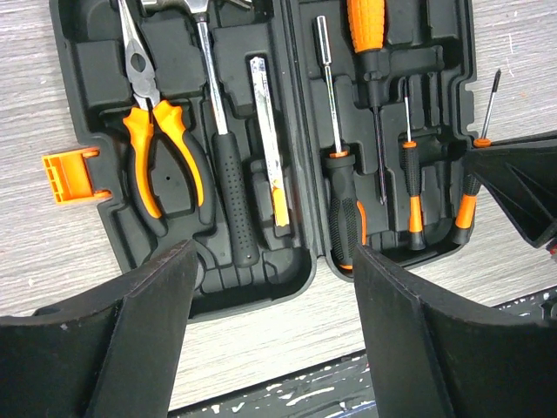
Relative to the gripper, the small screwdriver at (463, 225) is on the right.
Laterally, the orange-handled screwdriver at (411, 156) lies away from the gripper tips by 11.1 centimetres right.
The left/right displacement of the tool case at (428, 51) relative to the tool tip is 12.8 centimetres right.
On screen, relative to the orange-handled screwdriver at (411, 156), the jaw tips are lower.
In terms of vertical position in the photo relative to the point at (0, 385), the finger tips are further up.
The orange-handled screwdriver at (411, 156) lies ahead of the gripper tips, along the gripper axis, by 13.1 centimetres.
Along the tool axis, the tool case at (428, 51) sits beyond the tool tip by 20.4 centimetres.
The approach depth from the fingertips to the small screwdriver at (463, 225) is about 9.1 centimetres.
